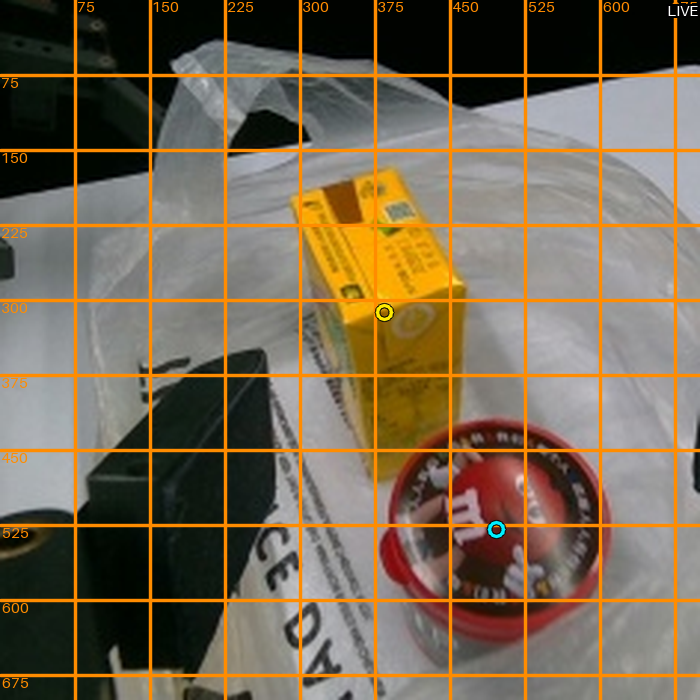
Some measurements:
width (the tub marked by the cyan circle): 62 millimeters.
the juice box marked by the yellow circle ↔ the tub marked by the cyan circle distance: 71 millimeters.
